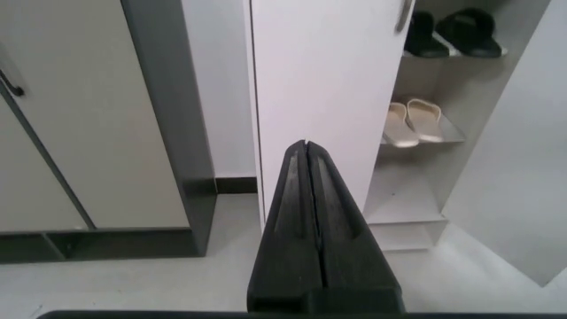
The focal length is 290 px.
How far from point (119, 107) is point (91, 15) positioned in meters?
0.149

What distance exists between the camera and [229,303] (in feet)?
2.404

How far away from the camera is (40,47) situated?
0.458 m

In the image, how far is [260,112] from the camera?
536mm

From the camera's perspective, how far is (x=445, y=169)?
73.8 cm

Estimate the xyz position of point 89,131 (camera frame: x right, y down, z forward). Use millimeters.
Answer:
(-358, -56, 550)

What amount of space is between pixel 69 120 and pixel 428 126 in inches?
29.12

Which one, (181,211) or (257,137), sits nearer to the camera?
(257,137)

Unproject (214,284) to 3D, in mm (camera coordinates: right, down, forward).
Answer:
(-172, 319, 763)

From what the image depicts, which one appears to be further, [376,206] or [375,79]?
[376,206]

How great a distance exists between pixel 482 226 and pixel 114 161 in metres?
0.803

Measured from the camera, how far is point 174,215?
2.283 feet

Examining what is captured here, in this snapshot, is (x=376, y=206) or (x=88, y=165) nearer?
(x=88, y=165)

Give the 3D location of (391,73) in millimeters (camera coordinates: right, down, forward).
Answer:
(185, -148, 495)

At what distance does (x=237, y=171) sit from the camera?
0.960 metres

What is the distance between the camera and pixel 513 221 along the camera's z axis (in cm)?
59.4

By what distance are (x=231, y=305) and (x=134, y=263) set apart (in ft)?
0.984

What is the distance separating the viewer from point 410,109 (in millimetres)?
724

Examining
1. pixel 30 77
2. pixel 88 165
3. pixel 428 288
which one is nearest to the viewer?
pixel 30 77

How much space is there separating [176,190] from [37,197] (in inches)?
12.38

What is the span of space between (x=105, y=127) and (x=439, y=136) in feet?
2.243

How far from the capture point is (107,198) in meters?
0.658

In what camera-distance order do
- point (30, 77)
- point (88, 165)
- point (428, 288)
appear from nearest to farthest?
point (30, 77), point (88, 165), point (428, 288)
